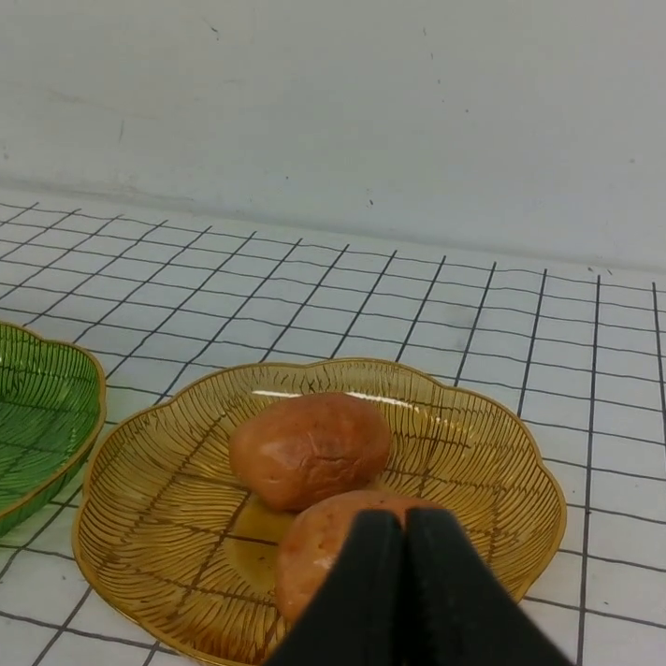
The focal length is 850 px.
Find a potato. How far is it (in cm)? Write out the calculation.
Pixel: (310, 447)
Edges: (237, 475), (385, 419)
Span in pixels = √((385 − 237)² + (475 − 419)²) = 158 px
Actual span ≈ 9.0 cm
Depth = focal length × actual span ÷ span in pixels = 850 × 9.0 ÷ 158 = 48.4 cm
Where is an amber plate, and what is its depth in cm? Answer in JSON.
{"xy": [173, 531], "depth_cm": 47.2}
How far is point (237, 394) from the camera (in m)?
0.55
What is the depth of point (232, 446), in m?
0.47
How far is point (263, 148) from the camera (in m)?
0.85
